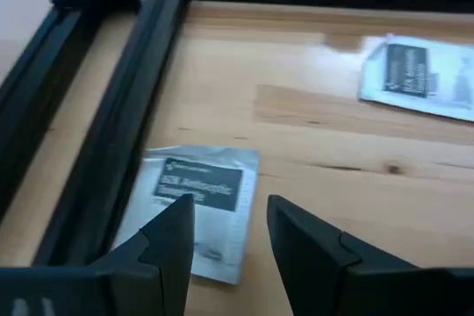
**Horizontal alignment with the black frame rail requires moving which way, left or right?
A. right
B. left**
B

**Along the gripper's pointing direction, how far is the fingertip plane from the black frame rail?
A. 0.6 inches
B. 1.1 inches**
B

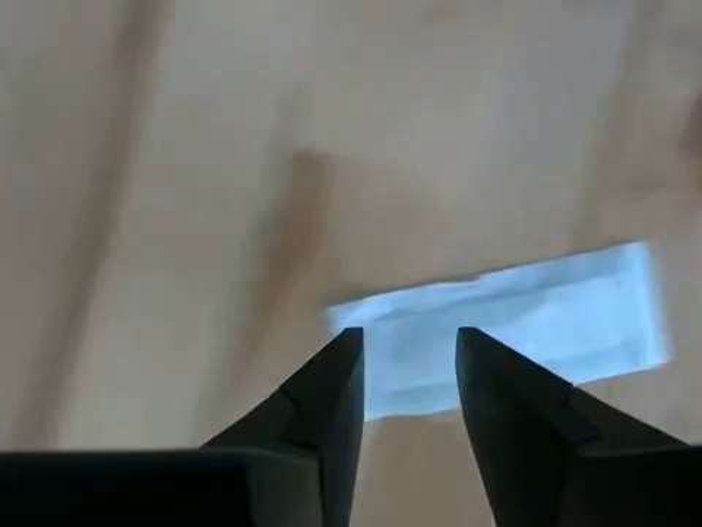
**Horizontal alignment with the strip wrapper at x=509, y=325 requires moving which way, left or right?
A. right
B. left**
A

**Along the gripper's pointing direction, how far is the fingertip plane from the strip wrapper at x=509, y=325?
A. 0.5 inches
B. 4.8 inches
C. 2.2 inches
D. 1.0 inches**
D

